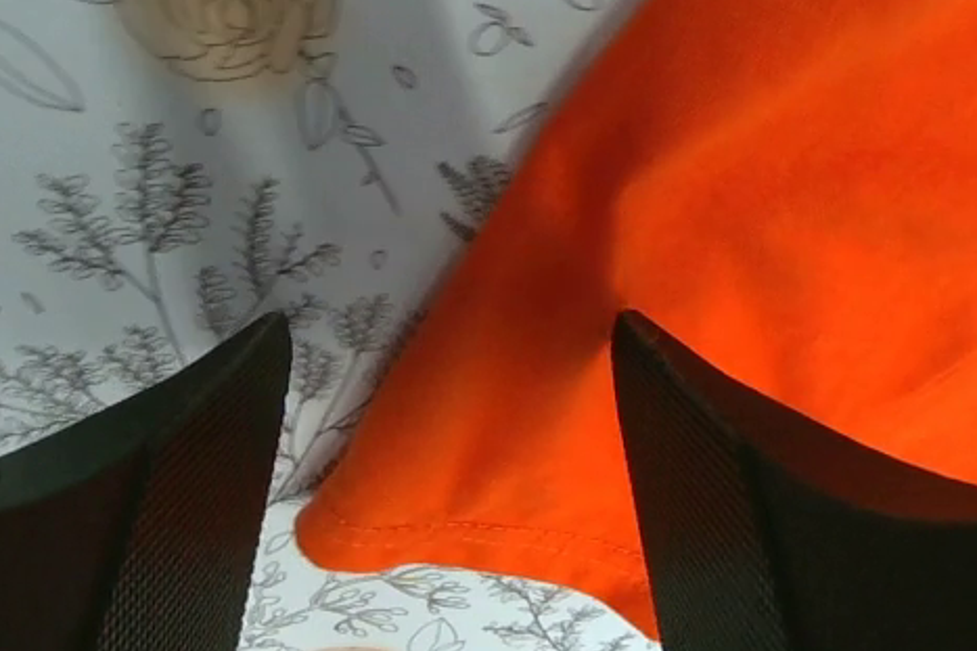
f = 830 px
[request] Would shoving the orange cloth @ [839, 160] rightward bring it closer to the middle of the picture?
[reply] no
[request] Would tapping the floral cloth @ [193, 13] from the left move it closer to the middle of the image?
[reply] yes
